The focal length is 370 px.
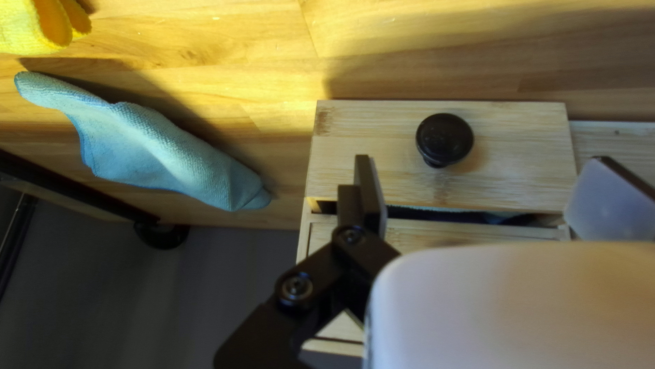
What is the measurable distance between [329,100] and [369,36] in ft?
0.171

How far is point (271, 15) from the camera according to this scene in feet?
0.626

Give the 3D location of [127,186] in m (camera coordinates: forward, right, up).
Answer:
(0.512, -0.280, -0.015)

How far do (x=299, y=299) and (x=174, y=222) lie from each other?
27.14 inches

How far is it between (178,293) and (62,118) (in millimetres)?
471

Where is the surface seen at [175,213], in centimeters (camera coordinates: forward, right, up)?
(63.8, -26.3, -6.6)

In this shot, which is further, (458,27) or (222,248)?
(222,248)

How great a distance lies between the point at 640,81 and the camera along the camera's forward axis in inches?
8.26

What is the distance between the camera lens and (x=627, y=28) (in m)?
0.176

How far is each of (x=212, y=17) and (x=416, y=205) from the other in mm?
155

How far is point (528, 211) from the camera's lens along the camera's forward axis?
19.7cm

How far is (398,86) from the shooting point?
23.7 centimetres

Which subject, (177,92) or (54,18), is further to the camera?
(177,92)

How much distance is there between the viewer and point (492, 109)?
0.715 feet

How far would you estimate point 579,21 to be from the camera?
0.175 m

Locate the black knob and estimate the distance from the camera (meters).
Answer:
(444, 139), 0.194 meters

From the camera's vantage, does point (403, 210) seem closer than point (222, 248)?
Yes

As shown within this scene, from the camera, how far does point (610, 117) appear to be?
0.245 m
